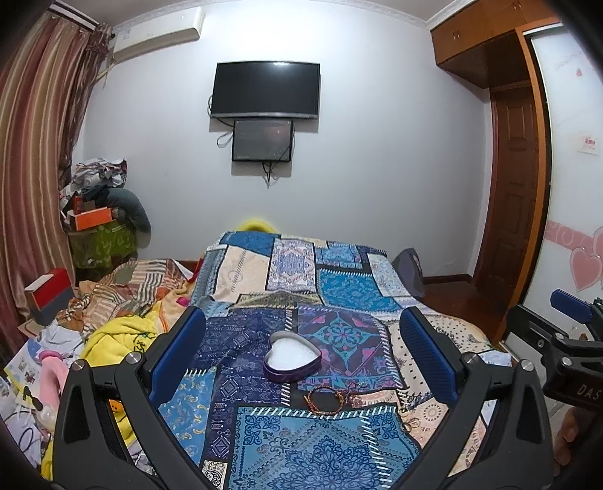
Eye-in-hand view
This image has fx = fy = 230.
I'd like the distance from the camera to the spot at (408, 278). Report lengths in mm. 1583 millimeters.
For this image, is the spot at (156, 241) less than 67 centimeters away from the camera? No.
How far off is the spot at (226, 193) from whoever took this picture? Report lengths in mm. 1554 millimeters.
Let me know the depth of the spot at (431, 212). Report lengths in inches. 68.6 inches.
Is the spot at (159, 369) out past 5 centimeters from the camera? Yes.
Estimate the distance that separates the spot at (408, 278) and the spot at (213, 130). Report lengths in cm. 177.7 centimeters.
